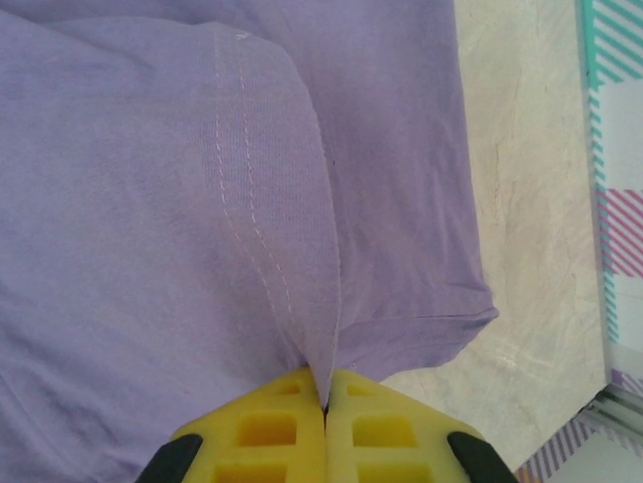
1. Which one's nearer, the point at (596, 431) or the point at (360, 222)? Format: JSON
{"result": "point at (360, 222)"}
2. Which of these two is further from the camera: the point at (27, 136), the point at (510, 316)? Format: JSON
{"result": "point at (510, 316)"}
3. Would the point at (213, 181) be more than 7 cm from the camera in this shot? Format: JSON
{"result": true}
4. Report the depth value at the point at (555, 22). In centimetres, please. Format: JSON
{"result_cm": 25.6}
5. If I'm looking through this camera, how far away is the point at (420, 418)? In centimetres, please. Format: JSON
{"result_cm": 6.9}
